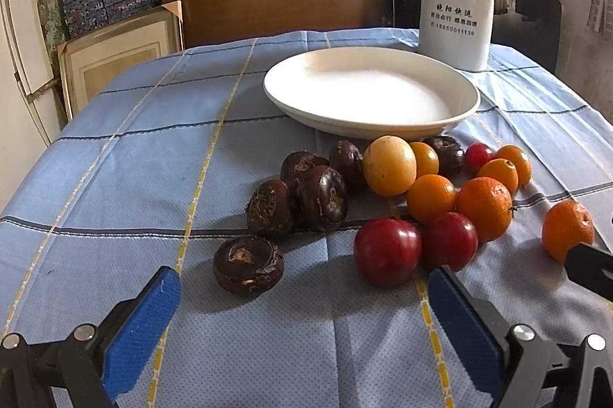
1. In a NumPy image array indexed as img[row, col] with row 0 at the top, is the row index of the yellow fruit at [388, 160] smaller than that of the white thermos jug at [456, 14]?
no
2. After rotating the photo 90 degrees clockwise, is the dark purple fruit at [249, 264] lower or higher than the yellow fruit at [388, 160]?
higher
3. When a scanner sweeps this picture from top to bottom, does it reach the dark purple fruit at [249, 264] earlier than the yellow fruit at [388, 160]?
no
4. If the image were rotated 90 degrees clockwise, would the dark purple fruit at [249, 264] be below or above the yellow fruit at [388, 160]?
above
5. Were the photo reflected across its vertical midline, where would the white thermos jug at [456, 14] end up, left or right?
left
